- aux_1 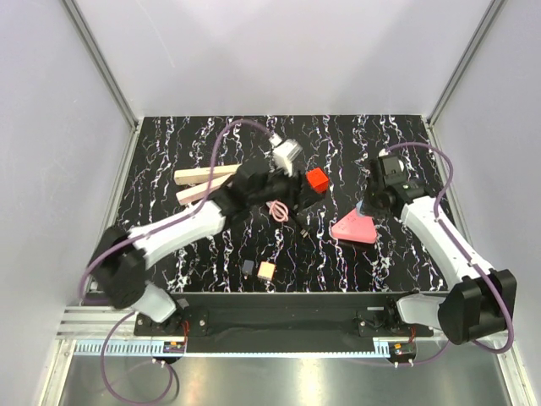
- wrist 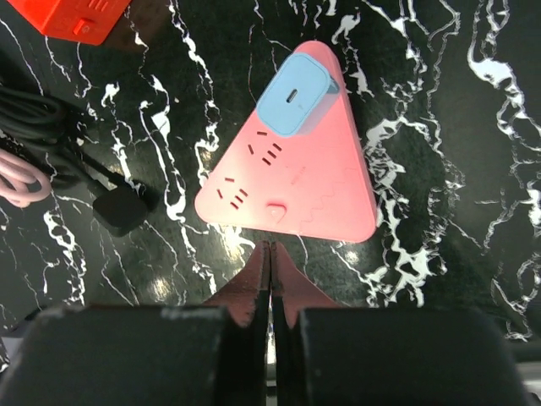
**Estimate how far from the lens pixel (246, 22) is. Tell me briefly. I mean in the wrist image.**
I'd estimate 23.5 cm.

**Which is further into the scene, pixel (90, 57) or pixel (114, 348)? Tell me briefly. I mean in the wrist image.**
I'd go with pixel (90, 57).

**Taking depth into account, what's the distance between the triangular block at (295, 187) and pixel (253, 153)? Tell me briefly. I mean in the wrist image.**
It's about 3.8 cm.

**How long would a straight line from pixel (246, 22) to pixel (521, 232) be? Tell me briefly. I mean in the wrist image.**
Roughly 26.3 cm.

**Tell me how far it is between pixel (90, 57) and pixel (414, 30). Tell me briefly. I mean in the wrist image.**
About 24.4 cm.

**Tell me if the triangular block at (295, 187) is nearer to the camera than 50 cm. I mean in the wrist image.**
Yes.

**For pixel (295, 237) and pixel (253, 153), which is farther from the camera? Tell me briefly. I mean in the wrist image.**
Pixel (295, 237) is farther.

